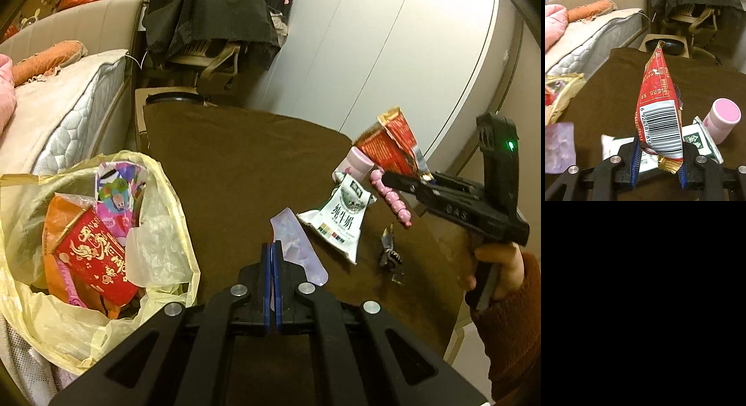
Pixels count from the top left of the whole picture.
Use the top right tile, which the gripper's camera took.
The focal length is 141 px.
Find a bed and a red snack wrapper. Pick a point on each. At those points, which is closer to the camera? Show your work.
Bed: pixel (603, 36), depth ≈ 63.0 cm
Red snack wrapper: pixel (660, 108), depth ≈ 8.2 cm
Depths: 8.2 < 63.0
Closer to the camera: red snack wrapper
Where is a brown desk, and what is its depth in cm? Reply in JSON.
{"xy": [617, 90], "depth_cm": 29.7}
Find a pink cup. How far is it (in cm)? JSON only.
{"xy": [723, 122], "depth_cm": 18.4}
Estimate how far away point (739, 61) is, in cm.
120.2
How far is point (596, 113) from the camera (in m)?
0.25
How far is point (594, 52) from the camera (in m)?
0.59
